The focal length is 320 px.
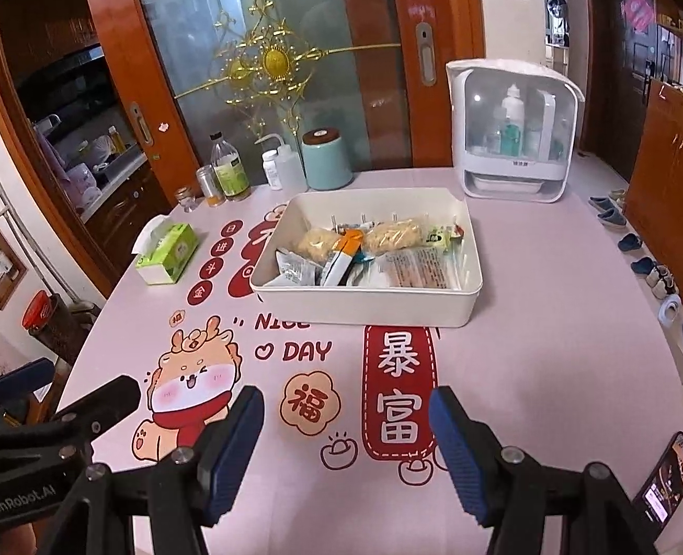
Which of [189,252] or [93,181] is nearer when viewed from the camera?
[189,252]

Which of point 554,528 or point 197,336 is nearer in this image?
point 554,528

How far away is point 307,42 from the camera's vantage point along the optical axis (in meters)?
0.601

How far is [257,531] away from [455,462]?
1.056 feet

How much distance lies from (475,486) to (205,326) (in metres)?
0.521

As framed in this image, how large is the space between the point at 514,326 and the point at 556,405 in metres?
0.133

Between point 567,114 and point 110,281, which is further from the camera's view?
point 110,281

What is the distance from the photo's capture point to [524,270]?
0.479m

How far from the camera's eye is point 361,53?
0.619 metres

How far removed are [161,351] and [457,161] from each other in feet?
2.277

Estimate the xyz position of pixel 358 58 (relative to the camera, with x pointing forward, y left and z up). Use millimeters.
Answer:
(629, -37, 523)

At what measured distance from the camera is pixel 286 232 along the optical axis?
55.1 cm

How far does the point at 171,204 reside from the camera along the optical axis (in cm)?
95.0

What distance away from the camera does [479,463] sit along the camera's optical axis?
7.4cm

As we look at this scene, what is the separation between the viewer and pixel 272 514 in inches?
11.23

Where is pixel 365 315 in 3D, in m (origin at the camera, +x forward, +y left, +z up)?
(0.433, -0.033, -0.052)

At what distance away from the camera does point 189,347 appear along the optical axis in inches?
19.08

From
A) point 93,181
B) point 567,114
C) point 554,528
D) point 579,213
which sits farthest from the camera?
point 93,181

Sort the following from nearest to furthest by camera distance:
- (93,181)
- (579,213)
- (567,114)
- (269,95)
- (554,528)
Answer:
(554,528) < (567,114) < (579,213) < (269,95) < (93,181)

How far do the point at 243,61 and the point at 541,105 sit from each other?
67.3 cm

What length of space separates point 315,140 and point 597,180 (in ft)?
8.509

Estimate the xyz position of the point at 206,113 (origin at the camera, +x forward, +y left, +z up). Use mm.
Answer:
(737, 366, 457)

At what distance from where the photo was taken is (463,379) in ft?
1.215
